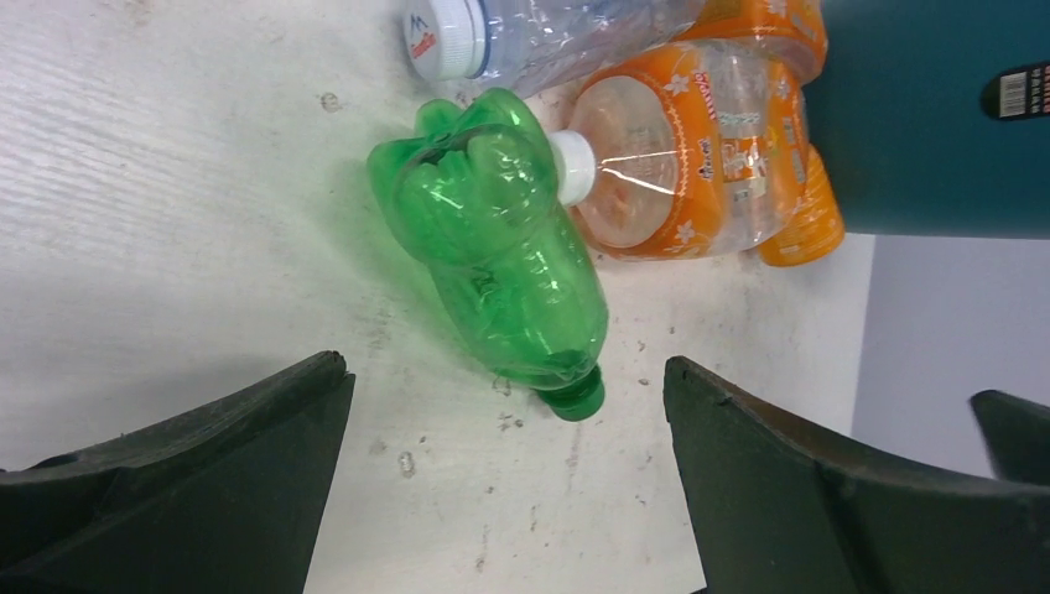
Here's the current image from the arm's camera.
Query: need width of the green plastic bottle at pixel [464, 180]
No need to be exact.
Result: Probably around 0.06 metres.
